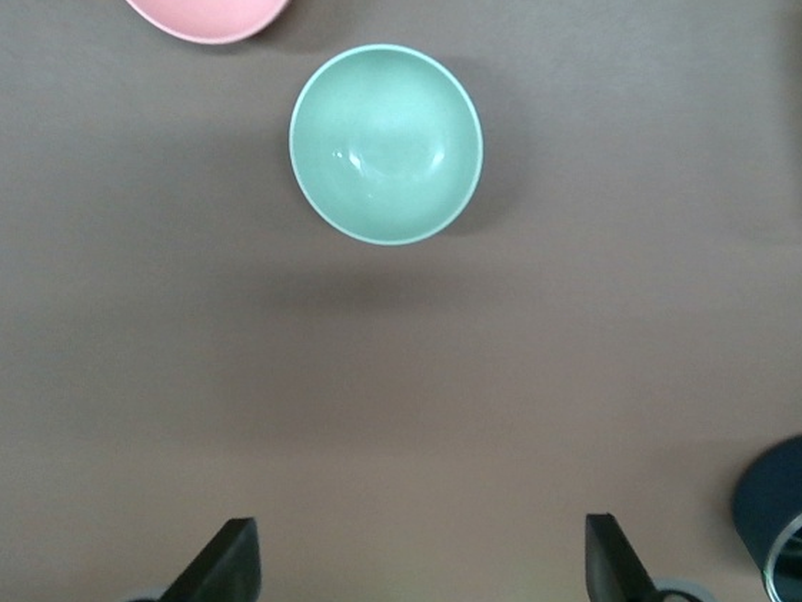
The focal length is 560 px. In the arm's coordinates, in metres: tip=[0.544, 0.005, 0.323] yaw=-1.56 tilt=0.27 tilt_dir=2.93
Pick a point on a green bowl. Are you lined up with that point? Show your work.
Green bowl: at (386, 136)
Spot straight below the gripper: (467, 247)
Error right in the image ≈ -0.060 m
Error up in the image ≈ 0.091 m
Image right, in the arm's axes = (cos(yaw), sin(yaw)) = (cos(-1.56), sin(-1.56)) = (0.011, -1.000)
Image up, in the arm's axes = (-sin(yaw), cos(yaw)) = (1.000, 0.011)
Move = error right × image right + error up × image up = -0.060 × (0.011, -1.000) + 0.091 × (1.000, 0.011) = (0.090, 0.061) m
New position = tip + move = (0.544, 0.005) + (0.090, 0.061) = (0.634, 0.066) m
Length of the move = √(0.090² + 0.061²) = 0.109 m
Lined up (within 0.02 m)? 0.109 ≥ 0.02, so no
